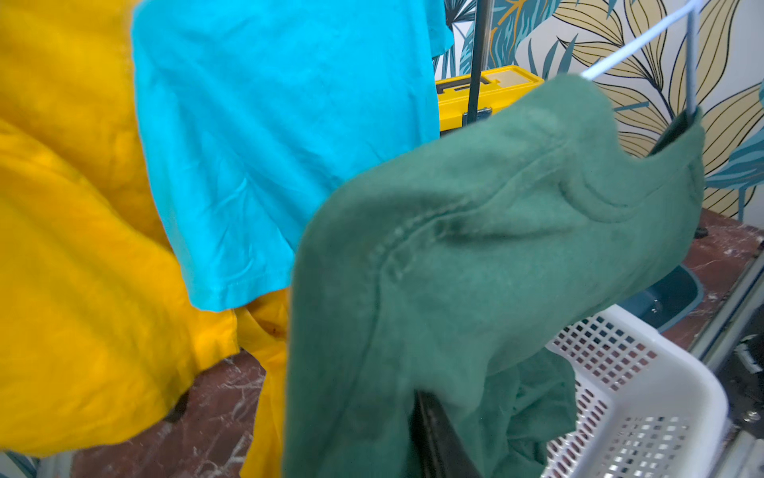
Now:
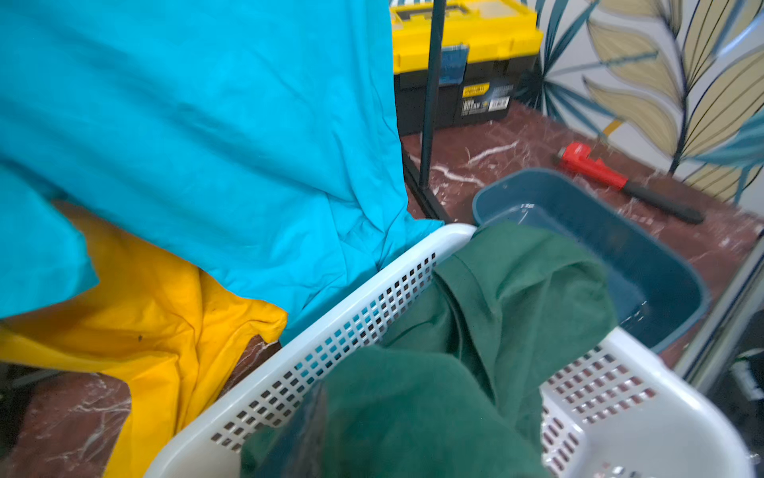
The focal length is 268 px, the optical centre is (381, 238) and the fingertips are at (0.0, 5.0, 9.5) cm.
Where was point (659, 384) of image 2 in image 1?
[657, 346]
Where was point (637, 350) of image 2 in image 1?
[638, 323]
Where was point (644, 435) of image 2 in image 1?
[653, 389]
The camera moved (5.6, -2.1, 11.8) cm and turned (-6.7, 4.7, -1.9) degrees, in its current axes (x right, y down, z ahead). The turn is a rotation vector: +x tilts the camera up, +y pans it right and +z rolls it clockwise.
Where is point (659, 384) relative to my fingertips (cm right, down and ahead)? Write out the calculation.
In image 1: (657, 346)
Lens distortion: small
Corrected for the turn = (657, 346) rotated by (6.7, -4.7, 1.9) degrees = (603, 312)
Parallax in y = 312 - 384 = -72 px
Pixels from centre = 312 - 238 = 74 px
Depth = (focal length * move down - pixels from centre * move ahead) / parallax = (268 * (-2.1) - 74 * 11.8) / (-72) = (-562.8 - 873.2) / (-72) = -1436 / (-72) = 19.9 cm
Right of the camera: about 20.8 cm
Down from the camera: about 10.1 cm
Offset = (right, down, depth) - fingertips = (20.8, 10.1, 19.9) - (0.0, 5.0, 9.5) = (20.8, 5.1, 10.4) cm
Between the fingers? no
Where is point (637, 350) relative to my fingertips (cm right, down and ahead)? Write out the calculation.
In image 1: (638, 323)
Lens distortion: small
Corrected for the turn = (638, 323) rotated by (6.7, -4.7, 1.9) degrees = (590, 292)
Parallax in y = 292 - 350 = -58 px
Pixels from centre = 292 - 238 = 54 px
Depth = (focal length * move down - pixels from centre * move ahead) / parallax = (268 * (-2.1) - 54 * 11.8) / (-58) = (-562.8 - 637.2) / (-58) = -1200 / (-58) = 20.7 cm
Right of the camera: about 19.9 cm
Down from the camera: about 8.2 cm
Offset = (right, down, depth) - fingertips = (19.9, 8.2, 20.7) - (0.0, 5.0, 9.5) = (19.9, 3.2, 11.2) cm
Between the fingers? no
